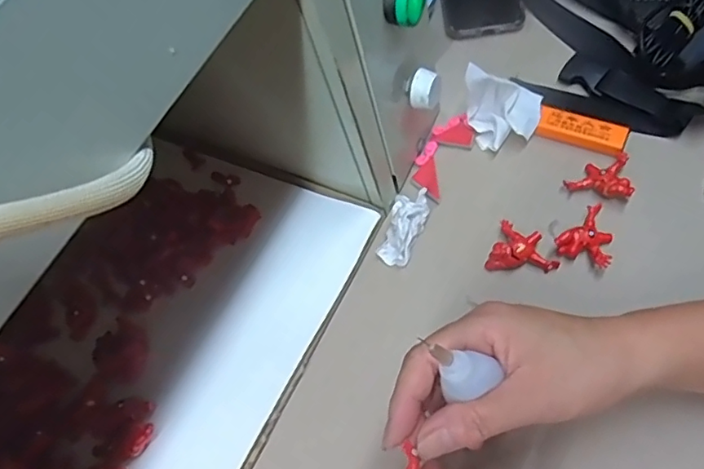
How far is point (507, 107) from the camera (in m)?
0.408
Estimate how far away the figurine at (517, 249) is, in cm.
39.7
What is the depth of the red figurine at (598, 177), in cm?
41.4
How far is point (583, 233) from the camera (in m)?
0.387
